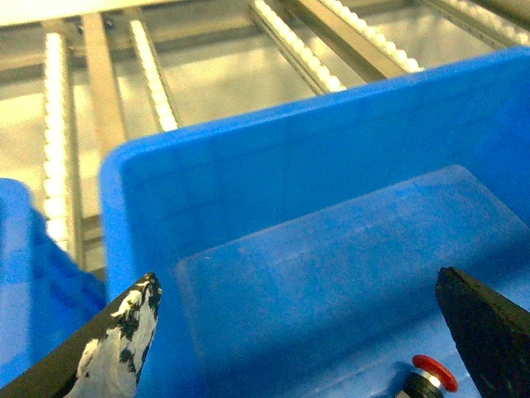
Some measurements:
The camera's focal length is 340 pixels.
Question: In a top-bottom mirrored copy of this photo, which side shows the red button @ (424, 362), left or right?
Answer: Right

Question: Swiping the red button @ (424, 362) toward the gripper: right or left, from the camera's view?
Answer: Left

